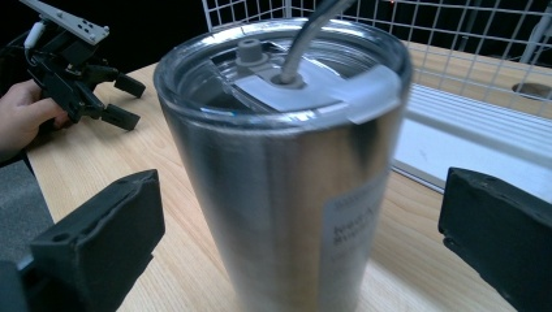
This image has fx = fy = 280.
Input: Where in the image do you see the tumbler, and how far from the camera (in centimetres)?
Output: column 287, row 161, 7.7 centimeters
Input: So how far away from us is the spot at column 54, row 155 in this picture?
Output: about 35.6 centimeters
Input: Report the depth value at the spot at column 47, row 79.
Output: about 32.8 centimeters
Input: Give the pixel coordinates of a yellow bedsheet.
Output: no yellow bedsheet visible
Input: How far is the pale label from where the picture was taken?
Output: about 10.3 centimeters
